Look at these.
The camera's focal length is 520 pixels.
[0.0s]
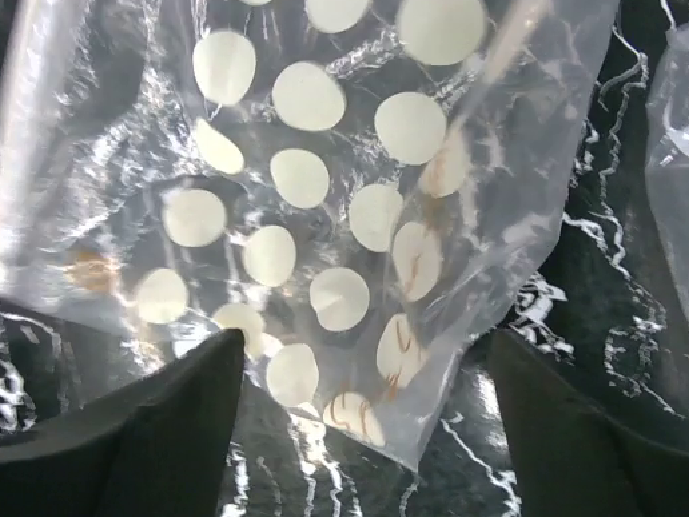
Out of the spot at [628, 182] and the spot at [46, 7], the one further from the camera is the spot at [46, 7].
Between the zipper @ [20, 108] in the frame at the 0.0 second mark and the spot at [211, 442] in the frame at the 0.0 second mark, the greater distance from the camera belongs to the zipper @ [20, 108] in the frame at the 0.0 second mark.
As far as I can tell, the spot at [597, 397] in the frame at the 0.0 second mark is 4 in from the camera.
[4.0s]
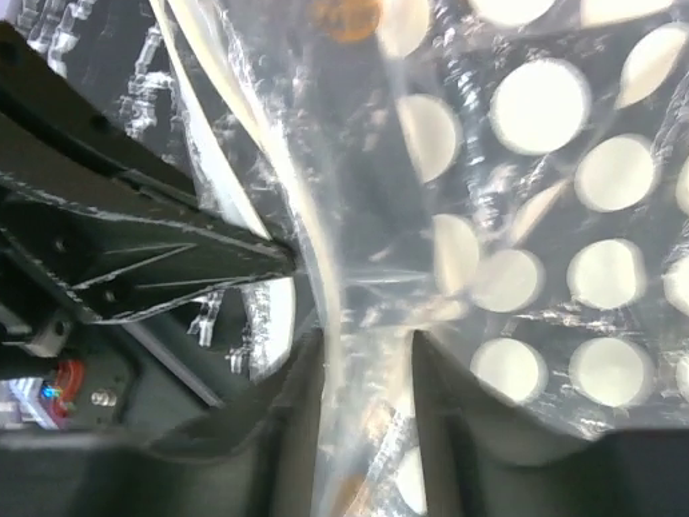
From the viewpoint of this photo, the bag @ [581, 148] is 10 in away.
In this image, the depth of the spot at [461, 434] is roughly 3 in.
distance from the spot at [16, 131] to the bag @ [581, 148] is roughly 9 in
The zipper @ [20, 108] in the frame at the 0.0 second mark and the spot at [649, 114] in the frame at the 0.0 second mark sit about 12 in from each other.
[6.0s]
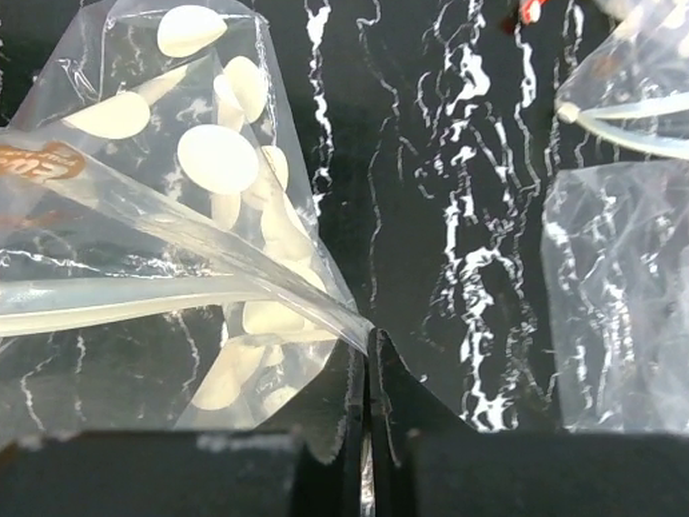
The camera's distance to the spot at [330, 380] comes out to 4 in.
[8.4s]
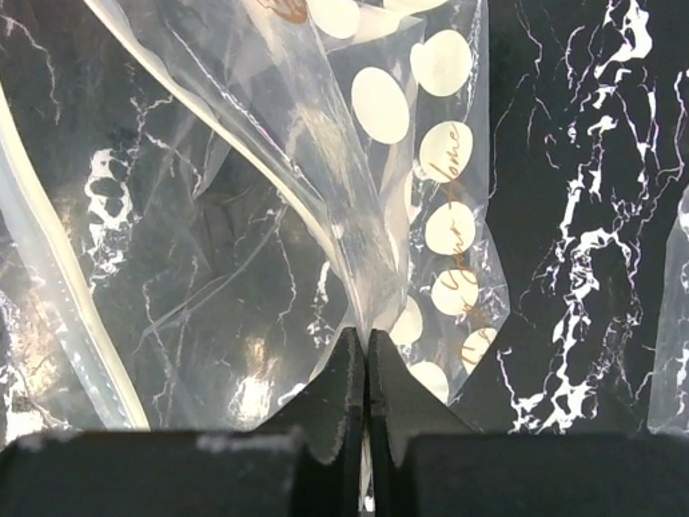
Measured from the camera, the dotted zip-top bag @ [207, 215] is 12 in away.
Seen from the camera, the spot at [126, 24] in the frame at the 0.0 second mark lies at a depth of 10 in.
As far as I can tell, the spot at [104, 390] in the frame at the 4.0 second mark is 16 in from the camera.
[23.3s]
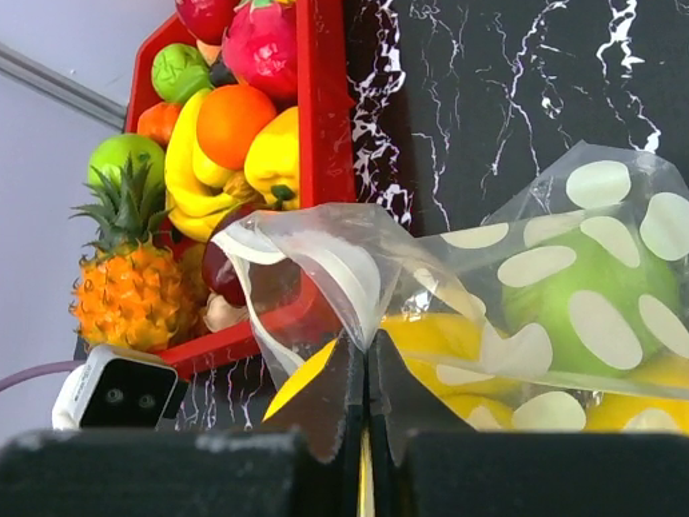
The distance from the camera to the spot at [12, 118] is 30 in.
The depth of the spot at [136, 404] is 11 in.
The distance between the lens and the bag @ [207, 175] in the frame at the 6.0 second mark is 12 in.
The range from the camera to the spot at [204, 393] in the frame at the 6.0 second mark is 12 in.
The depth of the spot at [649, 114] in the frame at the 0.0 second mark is 9 in.
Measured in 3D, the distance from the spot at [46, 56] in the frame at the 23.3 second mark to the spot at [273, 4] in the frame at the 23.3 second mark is 19 in.
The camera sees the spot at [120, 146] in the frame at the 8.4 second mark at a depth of 12 in.
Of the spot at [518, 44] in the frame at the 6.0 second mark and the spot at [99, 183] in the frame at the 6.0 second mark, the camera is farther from the spot at [518, 44] in the frame at the 6.0 second mark.
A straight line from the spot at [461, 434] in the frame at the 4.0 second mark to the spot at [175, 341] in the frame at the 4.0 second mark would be 14 in long.
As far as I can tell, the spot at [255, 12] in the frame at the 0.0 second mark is 10 in from the camera.
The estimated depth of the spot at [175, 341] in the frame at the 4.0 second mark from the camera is 16 in.
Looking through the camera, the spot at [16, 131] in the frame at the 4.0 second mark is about 6 in away.
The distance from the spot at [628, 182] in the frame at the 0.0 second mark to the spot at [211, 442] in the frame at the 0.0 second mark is 8 in.
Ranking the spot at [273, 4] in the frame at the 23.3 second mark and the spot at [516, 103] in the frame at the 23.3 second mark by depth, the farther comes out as the spot at [273, 4] in the frame at the 23.3 second mark.
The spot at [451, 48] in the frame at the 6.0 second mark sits 15 in from the camera.
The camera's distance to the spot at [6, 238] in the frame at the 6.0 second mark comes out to 10 in.
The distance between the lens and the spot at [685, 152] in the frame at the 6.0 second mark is 15 in.
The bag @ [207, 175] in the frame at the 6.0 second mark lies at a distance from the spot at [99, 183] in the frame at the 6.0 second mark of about 2 in.
